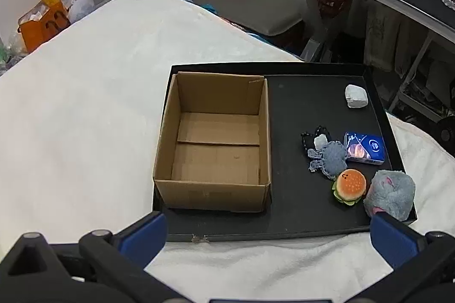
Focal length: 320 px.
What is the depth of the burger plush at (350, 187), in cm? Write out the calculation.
Actual span ≈ 5.4 cm
Edges: (338, 175), (361, 198)
Span in the image = √((361 − 338)² + (198 − 175)²) = 33 px
Distance = focal length × actual span ÷ span in the image = 320 × 5.4 ÷ 33 = 52.4 cm
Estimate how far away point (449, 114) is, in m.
0.924
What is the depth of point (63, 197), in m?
0.457
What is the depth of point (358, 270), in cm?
43.9
